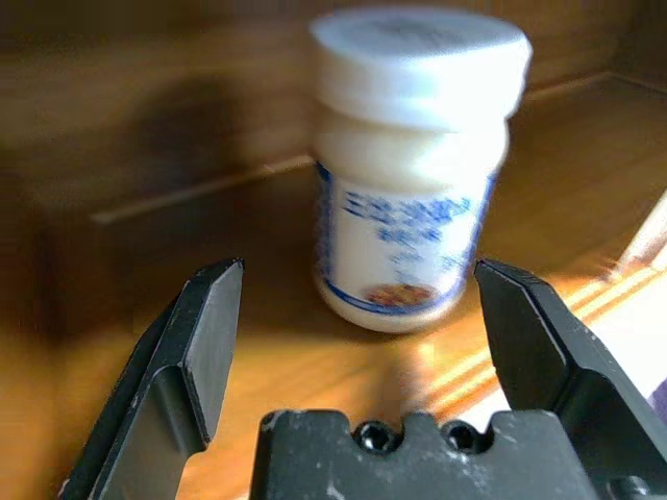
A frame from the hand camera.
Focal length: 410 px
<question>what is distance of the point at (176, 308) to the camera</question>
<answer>Around 0.083 meters.</answer>
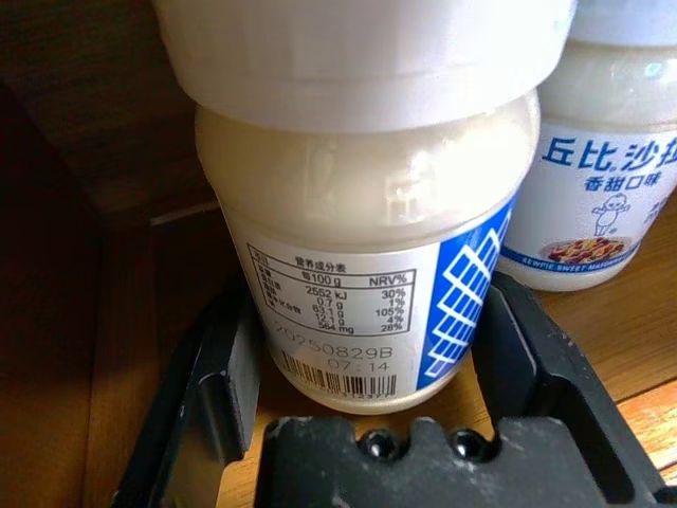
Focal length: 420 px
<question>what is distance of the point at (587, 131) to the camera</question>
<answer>Around 0.092 meters.</answer>
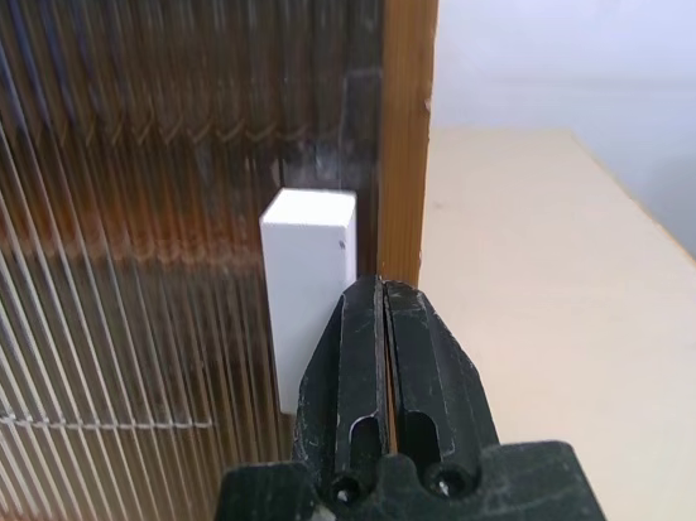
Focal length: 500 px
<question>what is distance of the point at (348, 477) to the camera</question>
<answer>Around 0.064 meters.</answer>
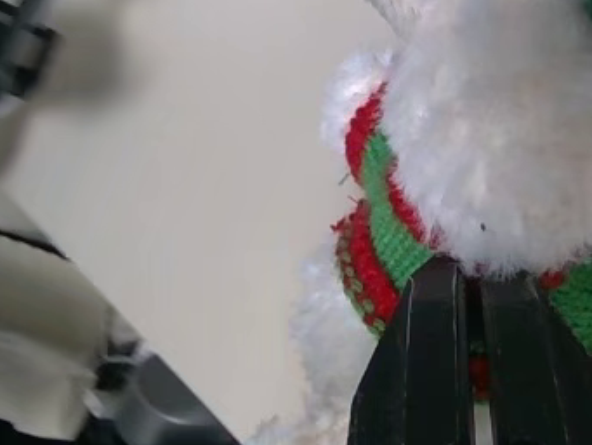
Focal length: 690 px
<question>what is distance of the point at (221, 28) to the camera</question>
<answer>Around 0.376 meters.</answer>
